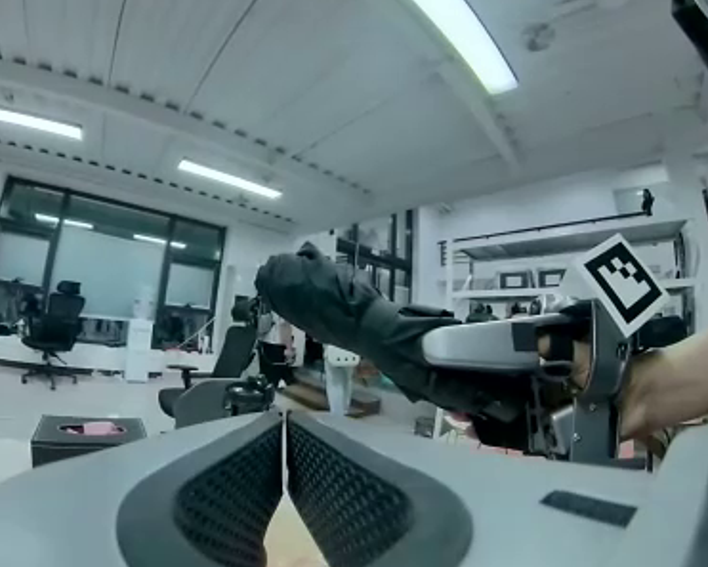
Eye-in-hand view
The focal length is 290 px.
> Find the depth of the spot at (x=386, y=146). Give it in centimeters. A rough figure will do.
approx. 290 cm
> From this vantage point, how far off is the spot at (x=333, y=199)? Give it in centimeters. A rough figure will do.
approx. 419 cm
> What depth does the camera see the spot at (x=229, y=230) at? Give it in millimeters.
approx. 4423 mm
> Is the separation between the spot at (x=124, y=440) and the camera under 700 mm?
yep
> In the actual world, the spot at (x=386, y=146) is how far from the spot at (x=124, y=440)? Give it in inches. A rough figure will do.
approx. 124 in
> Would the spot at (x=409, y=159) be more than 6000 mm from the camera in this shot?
nope
